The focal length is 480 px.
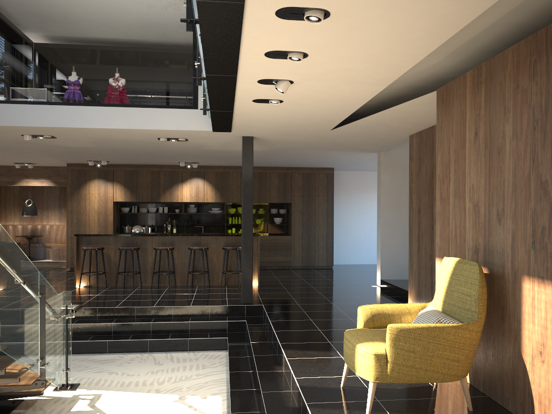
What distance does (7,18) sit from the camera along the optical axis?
2797 centimetres

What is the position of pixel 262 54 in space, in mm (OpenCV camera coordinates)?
(-107, -1244, 3731)

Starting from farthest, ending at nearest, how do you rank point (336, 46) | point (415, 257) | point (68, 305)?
point (415, 257)
point (68, 305)
point (336, 46)

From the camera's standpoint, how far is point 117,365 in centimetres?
626

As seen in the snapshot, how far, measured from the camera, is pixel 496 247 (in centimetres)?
370

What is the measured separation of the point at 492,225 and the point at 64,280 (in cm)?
903

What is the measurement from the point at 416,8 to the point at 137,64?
2930cm

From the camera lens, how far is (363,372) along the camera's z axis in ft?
11.3

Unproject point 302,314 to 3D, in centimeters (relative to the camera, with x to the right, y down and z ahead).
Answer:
(38, 145, 688)

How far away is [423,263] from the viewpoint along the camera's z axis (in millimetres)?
6970

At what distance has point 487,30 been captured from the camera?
13.3 ft

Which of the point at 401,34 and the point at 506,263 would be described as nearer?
the point at 401,34

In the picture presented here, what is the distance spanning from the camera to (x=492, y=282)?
3.75m

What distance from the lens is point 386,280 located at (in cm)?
942

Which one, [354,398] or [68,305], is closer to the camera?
[354,398]

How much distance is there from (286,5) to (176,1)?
25.4 m

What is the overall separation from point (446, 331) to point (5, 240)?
3572 mm

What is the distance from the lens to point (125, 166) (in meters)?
12.2

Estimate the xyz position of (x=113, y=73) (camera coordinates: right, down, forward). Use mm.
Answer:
(-10128, -8755, 29786)

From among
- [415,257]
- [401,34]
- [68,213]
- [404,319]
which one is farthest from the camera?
[68,213]

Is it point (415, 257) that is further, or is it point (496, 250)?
point (415, 257)

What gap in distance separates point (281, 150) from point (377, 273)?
3145mm

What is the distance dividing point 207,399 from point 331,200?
8365mm
